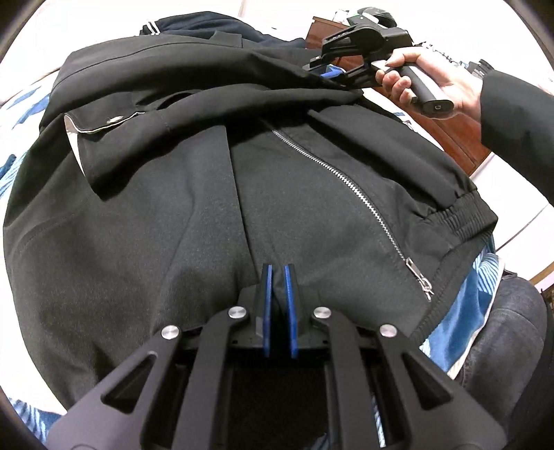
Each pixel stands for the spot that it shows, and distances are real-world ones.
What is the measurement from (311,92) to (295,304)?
23.4 centimetres

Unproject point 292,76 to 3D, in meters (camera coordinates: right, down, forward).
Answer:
(0.022, -0.187, 0.223)

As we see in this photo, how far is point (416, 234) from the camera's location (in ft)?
0.546

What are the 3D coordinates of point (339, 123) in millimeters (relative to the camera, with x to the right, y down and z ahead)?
(73, -113, 213)

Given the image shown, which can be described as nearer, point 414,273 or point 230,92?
point 414,273

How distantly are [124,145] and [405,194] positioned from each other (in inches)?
9.97

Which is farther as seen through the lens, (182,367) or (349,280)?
(349,280)

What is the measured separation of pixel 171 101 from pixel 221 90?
5.6cm

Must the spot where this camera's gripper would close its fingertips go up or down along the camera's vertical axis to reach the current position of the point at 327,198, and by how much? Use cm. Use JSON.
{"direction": "up", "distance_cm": 5.2}

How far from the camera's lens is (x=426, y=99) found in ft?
0.596

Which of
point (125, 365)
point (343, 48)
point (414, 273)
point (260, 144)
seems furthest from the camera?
point (343, 48)

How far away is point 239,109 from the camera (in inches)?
6.90

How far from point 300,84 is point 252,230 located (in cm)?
21.6

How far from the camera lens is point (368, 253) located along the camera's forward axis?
0.446ft

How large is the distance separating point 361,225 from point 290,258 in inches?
2.16

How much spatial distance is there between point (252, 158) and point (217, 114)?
0.169 ft

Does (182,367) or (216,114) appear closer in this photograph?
(182,367)

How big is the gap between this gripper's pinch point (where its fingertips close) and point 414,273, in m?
0.109

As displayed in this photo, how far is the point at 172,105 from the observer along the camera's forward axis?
0.150m

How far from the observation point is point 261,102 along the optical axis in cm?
18.6

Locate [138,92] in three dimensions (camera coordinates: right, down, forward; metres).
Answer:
(-0.155, -0.148, 0.169)

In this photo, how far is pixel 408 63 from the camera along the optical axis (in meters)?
0.182

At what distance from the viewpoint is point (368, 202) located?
0.149m

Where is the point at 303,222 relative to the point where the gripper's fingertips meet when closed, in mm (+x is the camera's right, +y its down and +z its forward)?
(19, -35, 10)

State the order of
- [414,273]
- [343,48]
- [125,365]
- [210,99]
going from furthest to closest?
1. [343,48]
2. [210,99]
3. [414,273]
4. [125,365]

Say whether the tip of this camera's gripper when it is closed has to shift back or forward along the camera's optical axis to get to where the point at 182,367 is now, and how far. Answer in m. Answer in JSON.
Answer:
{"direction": "back", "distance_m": 0.071}

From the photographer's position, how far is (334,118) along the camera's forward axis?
219mm
